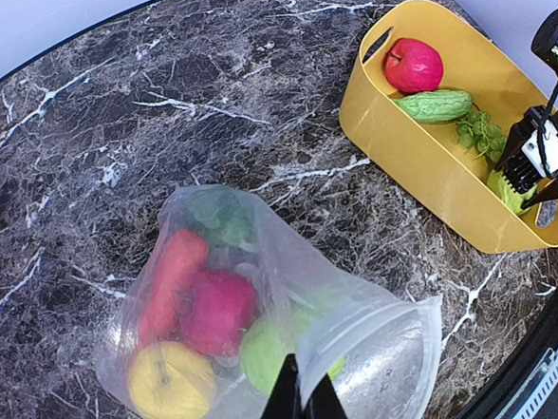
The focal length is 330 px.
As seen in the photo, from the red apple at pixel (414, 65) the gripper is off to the left.
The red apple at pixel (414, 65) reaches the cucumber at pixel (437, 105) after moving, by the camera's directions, 33mm right, 49mm down and 10mm forward.
